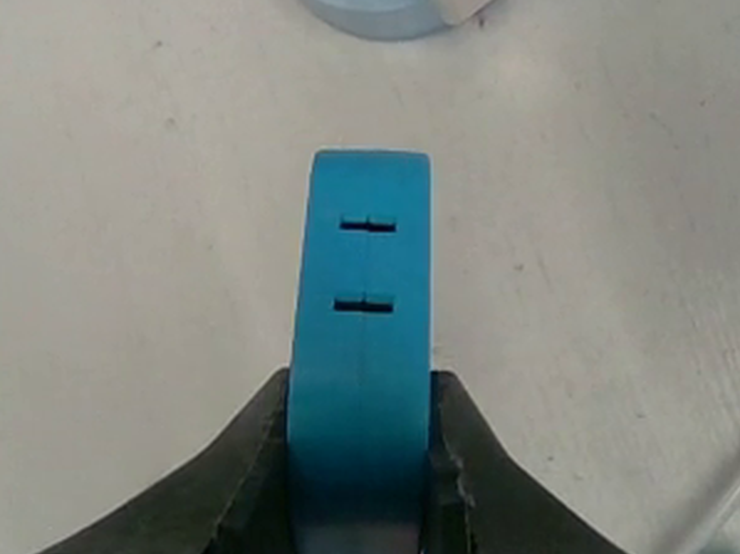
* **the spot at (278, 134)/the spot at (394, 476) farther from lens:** The spot at (278, 134).
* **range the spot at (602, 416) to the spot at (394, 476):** 23.6 cm.
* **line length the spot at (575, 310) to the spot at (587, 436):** 4.5 cm.
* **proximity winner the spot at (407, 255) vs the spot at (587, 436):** The spot at (407, 255).
